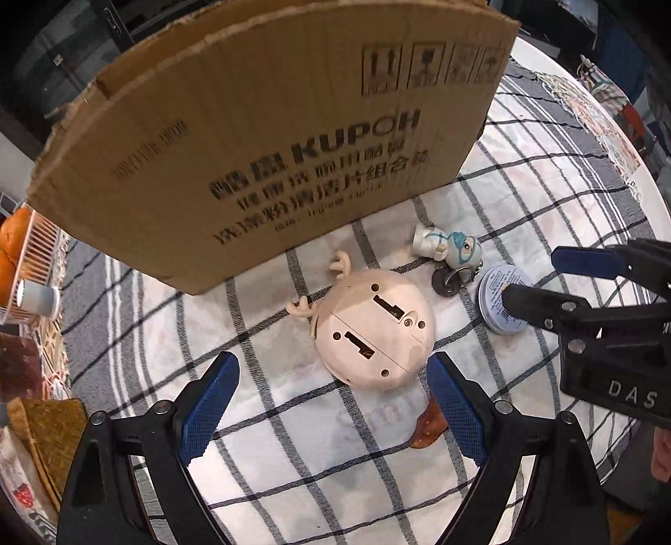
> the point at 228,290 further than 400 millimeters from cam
no
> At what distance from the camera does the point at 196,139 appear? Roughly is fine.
7 centimeters
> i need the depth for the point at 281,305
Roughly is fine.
18 centimeters
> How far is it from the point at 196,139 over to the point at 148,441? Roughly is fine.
10 centimeters
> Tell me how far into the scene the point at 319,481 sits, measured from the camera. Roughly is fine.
14 centimeters
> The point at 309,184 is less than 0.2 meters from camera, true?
yes
